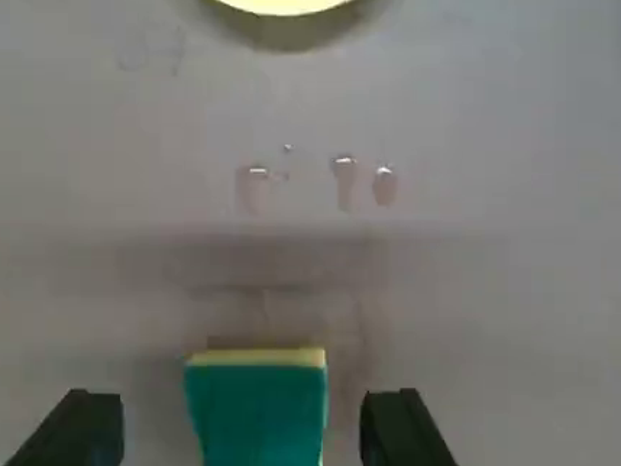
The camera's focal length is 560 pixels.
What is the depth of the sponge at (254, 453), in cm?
27.1
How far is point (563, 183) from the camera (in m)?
0.268
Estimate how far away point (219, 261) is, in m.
0.285
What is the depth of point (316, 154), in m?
0.274
